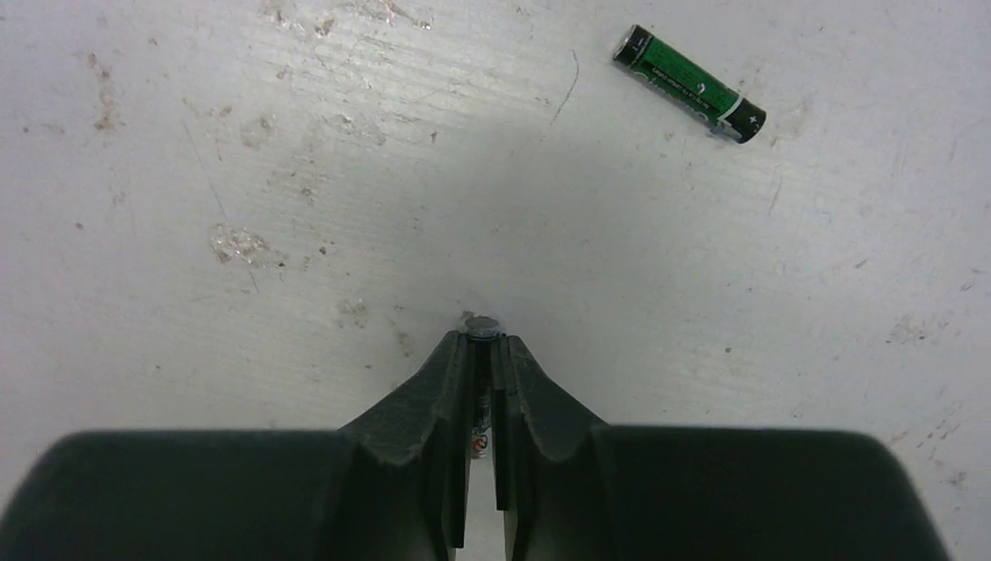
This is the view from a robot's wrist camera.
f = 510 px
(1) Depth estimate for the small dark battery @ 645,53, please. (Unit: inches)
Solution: The small dark battery @ 645,53 sits 5.0 inches from the camera.
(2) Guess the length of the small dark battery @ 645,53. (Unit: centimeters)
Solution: The estimate for the length of the small dark battery @ 645,53 is 4.3 centimeters.
